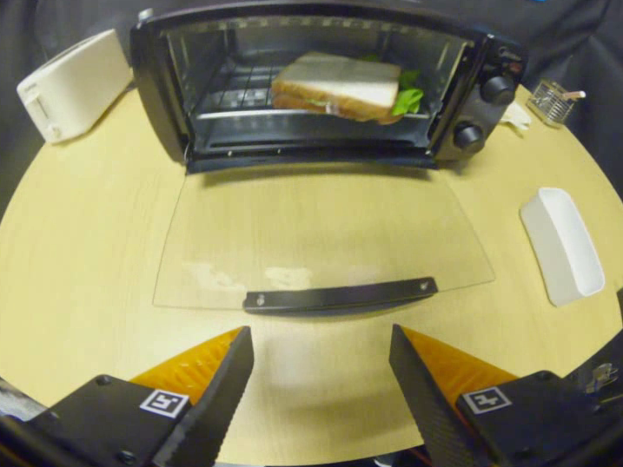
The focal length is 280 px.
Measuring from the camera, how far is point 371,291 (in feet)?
0.630

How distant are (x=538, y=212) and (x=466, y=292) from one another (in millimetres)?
143

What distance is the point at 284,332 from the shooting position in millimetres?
198

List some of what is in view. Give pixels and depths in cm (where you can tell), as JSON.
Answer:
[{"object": "tabletop", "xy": [77, 279]}, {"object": "toaster oven", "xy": [321, 88], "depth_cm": 20.7}]

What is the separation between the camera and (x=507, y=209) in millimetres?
280

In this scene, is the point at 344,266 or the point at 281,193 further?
the point at 281,193

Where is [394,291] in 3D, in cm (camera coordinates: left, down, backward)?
(-5.8, 4.7, -19.2)

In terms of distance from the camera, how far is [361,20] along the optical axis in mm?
147

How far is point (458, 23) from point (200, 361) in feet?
0.989

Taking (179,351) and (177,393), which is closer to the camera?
(177,393)

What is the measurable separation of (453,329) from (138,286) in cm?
26.7

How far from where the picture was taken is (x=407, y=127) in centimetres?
27.3

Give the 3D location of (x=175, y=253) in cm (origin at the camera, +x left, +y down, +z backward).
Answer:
(12.3, 2.1, -23.5)

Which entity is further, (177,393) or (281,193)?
(281,193)

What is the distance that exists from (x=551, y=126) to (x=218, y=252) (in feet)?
2.351

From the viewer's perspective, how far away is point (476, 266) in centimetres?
23.3

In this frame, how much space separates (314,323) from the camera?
20.3 cm

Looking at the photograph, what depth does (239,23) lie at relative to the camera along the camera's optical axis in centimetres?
14.7
